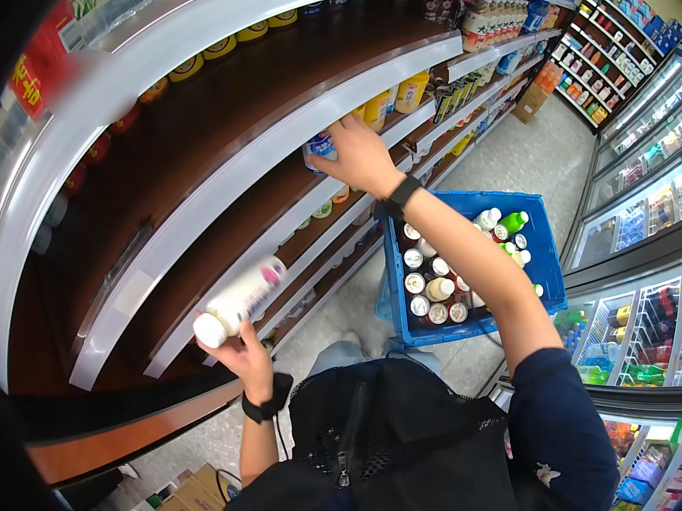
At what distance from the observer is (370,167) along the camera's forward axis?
1.016ft

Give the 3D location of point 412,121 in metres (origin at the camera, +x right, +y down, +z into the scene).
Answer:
(0.165, -0.321, 0.553)

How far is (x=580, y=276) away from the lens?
1003 millimetres

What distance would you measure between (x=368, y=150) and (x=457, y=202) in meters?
0.61

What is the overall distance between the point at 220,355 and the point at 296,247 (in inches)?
16.72

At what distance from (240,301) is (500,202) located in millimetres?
776

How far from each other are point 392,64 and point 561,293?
85.3 centimetres

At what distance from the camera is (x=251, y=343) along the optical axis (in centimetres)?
30.3

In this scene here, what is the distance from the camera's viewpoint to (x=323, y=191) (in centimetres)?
47.7

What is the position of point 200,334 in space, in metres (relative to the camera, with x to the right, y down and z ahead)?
(-0.163, 0.090, 0.260)

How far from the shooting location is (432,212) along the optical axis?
287 mm

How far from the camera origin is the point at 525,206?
28.43 inches

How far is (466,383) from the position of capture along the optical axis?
47.95 inches

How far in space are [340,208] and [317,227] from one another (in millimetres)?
86

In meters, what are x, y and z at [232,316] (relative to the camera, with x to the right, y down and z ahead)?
(-0.127, 0.071, 0.283)

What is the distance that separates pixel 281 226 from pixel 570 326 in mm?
1516

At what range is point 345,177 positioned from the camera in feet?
1.07

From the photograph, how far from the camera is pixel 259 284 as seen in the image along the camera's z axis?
0.34 m
